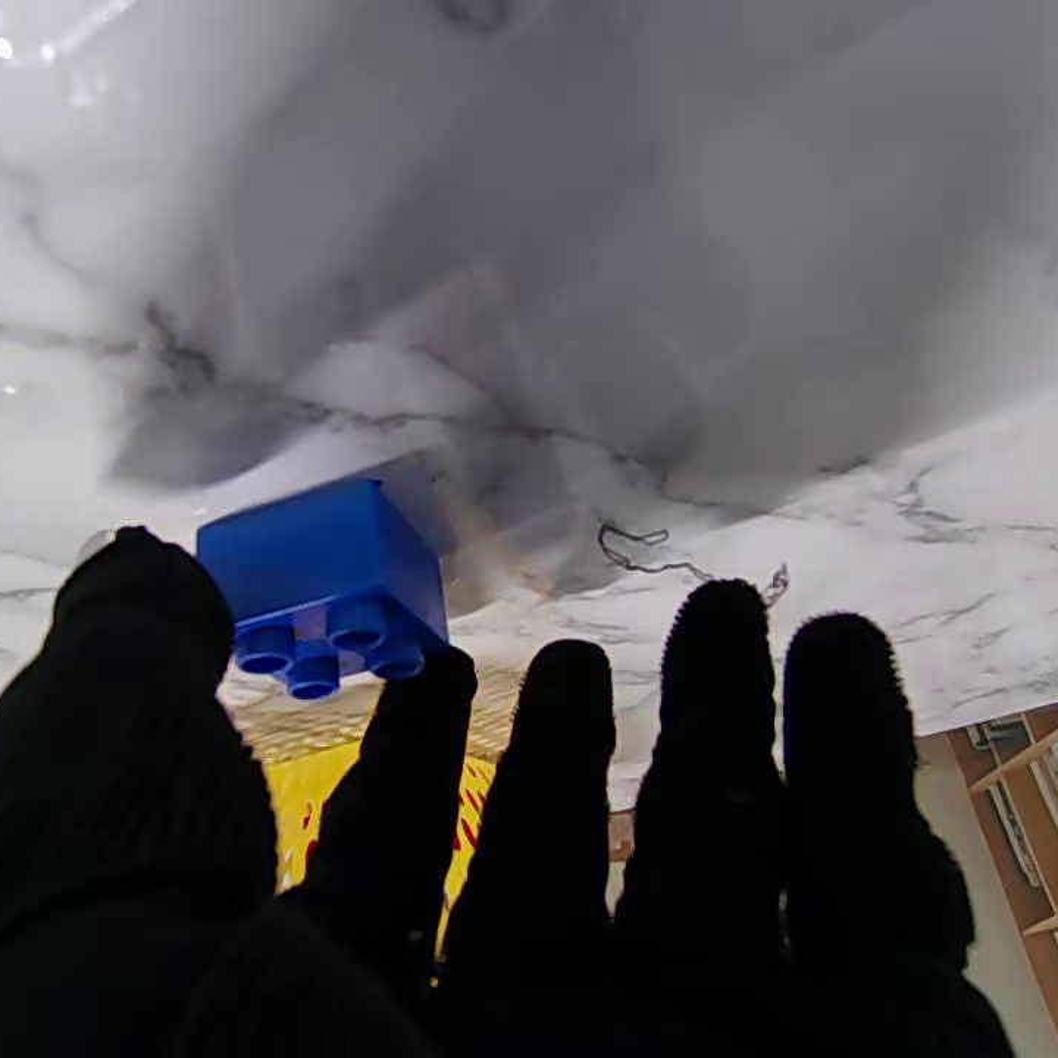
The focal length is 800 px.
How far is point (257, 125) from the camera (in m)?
0.074
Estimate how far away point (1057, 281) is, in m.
0.111
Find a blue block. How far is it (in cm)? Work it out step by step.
Location: (322, 578)
Opposite edges: (297, 493), (356, 675)
Apparent size = √((356 − 297)² + (675 − 493)²) = 191 px
Actual size ≈ 3.1 cm
Distance = focal length × actual size / apparent size = 800 × 3.1 / 191 = 13.0 cm
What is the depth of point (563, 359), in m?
0.110
